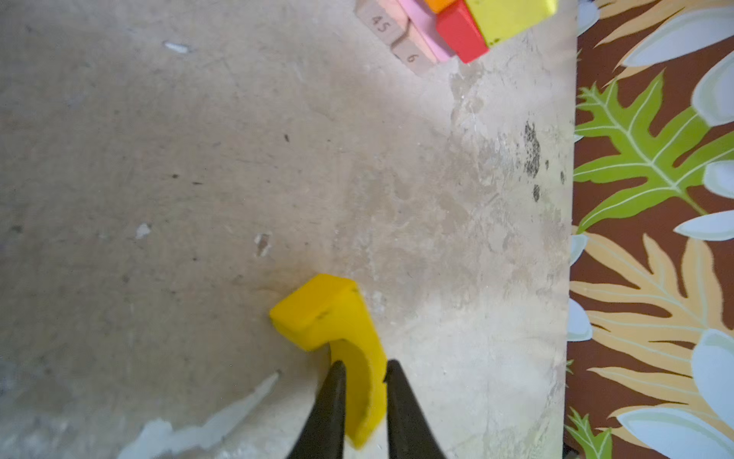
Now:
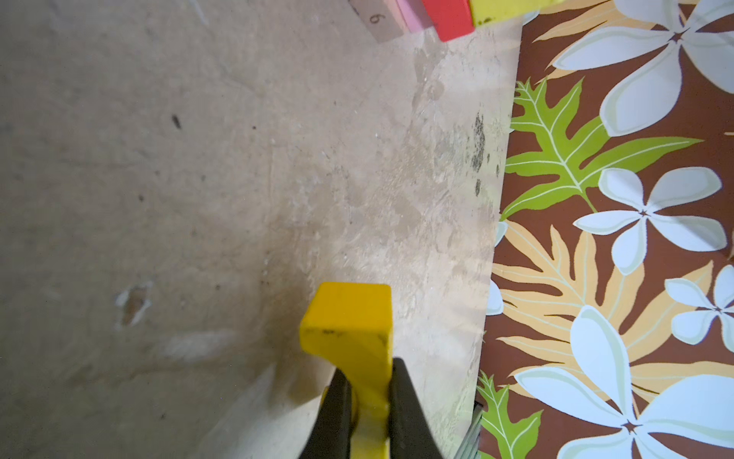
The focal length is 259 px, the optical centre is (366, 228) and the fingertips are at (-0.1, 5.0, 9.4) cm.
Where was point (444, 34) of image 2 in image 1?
[464, 58]
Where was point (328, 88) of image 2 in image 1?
[378, 111]
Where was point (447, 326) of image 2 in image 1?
[511, 333]
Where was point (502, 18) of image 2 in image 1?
[508, 36]
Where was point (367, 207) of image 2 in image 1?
[414, 201]
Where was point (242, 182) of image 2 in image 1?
[321, 175]
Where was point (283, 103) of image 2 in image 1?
[347, 124]
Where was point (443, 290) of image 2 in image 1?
[502, 292]
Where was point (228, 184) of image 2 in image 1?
[313, 176]
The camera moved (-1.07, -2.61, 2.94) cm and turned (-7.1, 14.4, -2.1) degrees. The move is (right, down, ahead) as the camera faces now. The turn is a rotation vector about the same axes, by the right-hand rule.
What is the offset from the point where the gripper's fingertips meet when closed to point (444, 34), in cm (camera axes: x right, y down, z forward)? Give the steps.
Same point in image 1: (464, 58)
Lens distortion: small
Corrected for the turn = (464, 58) rotated by (7.1, -14.4, 2.1) degrees = (407, 24)
Parallax in x = 407 - 444 = -37 px
Pixels from centre = 407 - 366 = 41 px
Depth = (focal length × move right - pixels from centre × move ahead) / parallax = (259 × (-1.07) - 41 × 2.94) / (-37) = (-277.13 - 120.54) / (-37) = -397.67 / (-37) = 10.7 cm
Right of the camera ≈ 3.3 cm
Down from the camera ≈ -7.5 cm
Offset = (right, down, depth) - fingertips = (3.3, -7.5, 10.7) - (-0.1, 5.0, 9.4) = (3.4, -12.5, 1.3) cm
Would closing now pinch that exact spot? no
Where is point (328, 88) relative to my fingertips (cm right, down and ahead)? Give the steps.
Same point in image 1: (378, 111)
Lens distortion: small, but non-square pixels can throw off triangulation
Estimated depth ≈ 10.5 cm
Right of the camera ≈ -1.5 cm
Down from the camera ≈ -5.3 cm
Offset = (right, down, depth) - fingertips = (-1.5, -5.3, 10.5) - (-0.1, 5.0, 9.4) = (-1.4, -10.3, 1.1) cm
Would closing now pinch that exact spot? no
